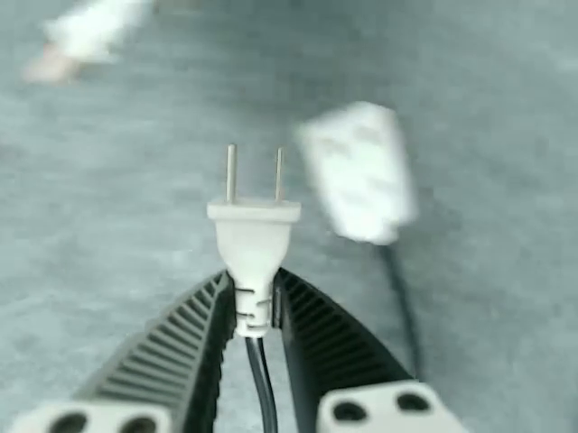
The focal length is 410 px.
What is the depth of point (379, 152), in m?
0.151
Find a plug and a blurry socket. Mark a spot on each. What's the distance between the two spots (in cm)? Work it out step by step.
Plug: pixel (254, 230), depth ~ 11.4 cm
Blurry socket: pixel (357, 172), depth ~ 15.4 cm
Offset in the image plane ~ 4.1 cm
Depth offset = 15.4 - 11.4 = 4.0 cm
Total distance = sqrt(offset in the image plane**2 + depth offset**2) = sqrt(4.1**2 + 4.0**2) = 5.7 cm
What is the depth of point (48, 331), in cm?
20.0
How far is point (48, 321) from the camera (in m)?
0.198
